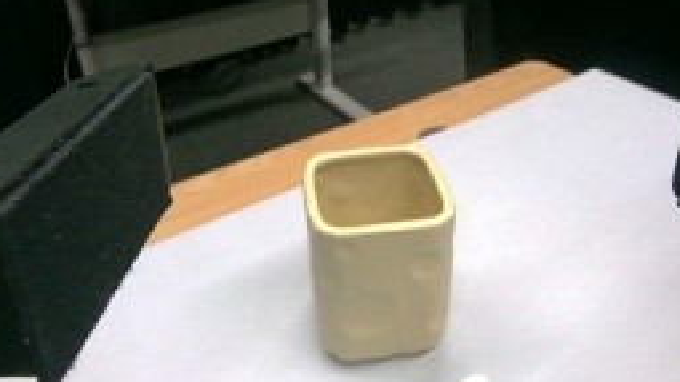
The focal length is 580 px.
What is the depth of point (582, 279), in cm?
42.1
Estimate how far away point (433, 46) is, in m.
2.553
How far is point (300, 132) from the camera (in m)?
1.933
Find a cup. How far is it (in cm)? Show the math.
Pixel: (374, 188)
Opposite edges: (375, 147), (392, 355)
Size in pixels = √((392 − 375)² + (355 − 147)²) = 209 px
True size ≈ 12.8 cm
Depth = focal length × true size ÷ size in pixels = 580 × 12.8 ÷ 209 = 35.5 cm
